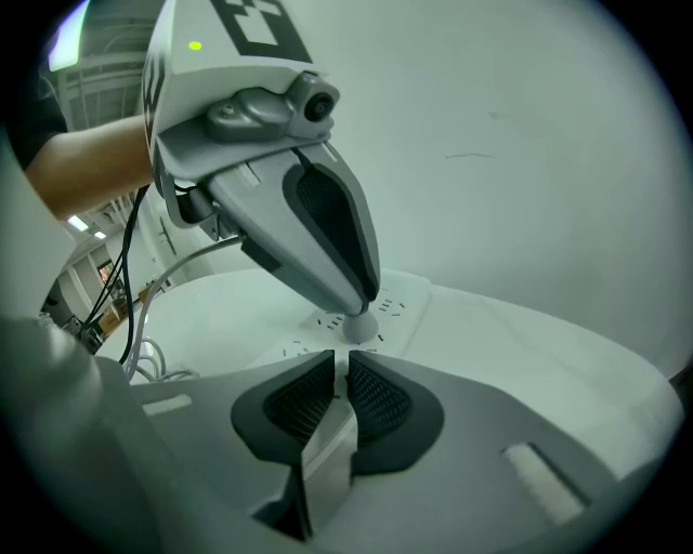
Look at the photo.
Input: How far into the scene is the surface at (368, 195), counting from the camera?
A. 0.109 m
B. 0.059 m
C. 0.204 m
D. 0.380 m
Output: C. 0.204 m
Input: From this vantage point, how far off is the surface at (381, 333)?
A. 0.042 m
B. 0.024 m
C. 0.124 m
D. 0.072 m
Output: C. 0.124 m
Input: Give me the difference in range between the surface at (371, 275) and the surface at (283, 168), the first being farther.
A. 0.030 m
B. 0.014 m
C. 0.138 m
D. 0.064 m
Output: A. 0.030 m
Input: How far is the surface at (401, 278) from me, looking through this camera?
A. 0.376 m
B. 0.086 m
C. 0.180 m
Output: C. 0.180 m
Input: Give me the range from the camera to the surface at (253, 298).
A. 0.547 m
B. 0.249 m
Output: B. 0.249 m
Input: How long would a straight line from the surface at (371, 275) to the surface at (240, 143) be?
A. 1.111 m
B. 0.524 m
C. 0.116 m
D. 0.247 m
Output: C. 0.116 m
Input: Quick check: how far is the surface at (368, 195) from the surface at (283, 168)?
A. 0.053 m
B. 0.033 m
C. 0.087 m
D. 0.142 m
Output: D. 0.142 m
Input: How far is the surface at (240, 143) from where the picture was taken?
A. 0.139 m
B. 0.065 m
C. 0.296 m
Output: B. 0.065 m
